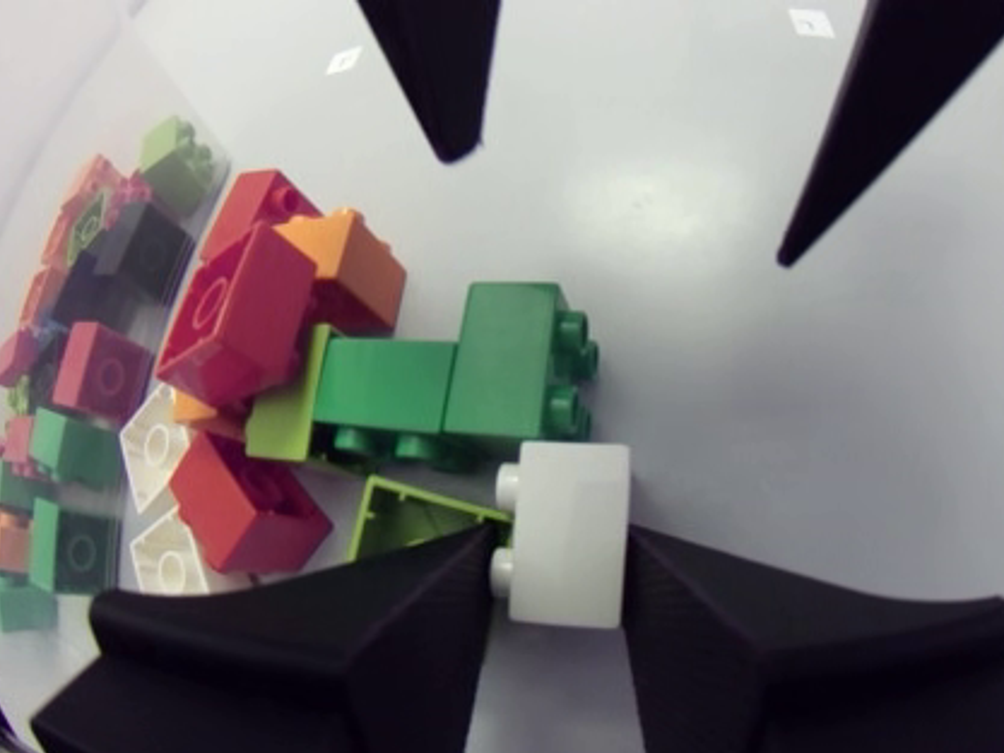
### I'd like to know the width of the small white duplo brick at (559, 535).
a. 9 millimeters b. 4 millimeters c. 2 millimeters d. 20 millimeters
d. 20 millimeters

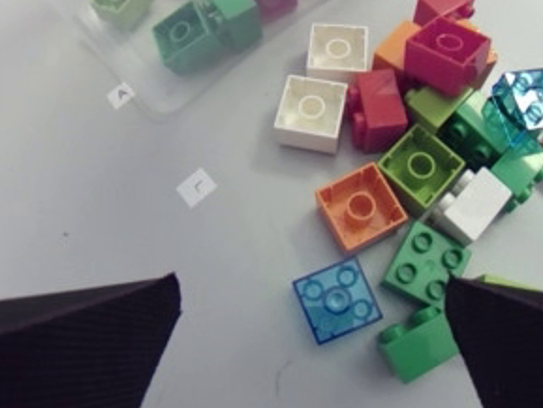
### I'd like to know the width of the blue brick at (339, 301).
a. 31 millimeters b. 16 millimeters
a. 31 millimeters

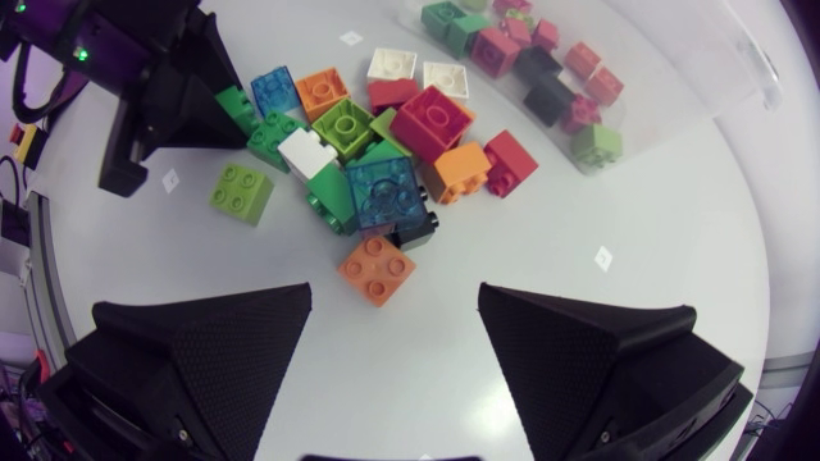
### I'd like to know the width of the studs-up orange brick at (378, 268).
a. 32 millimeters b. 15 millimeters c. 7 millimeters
a. 32 millimeters

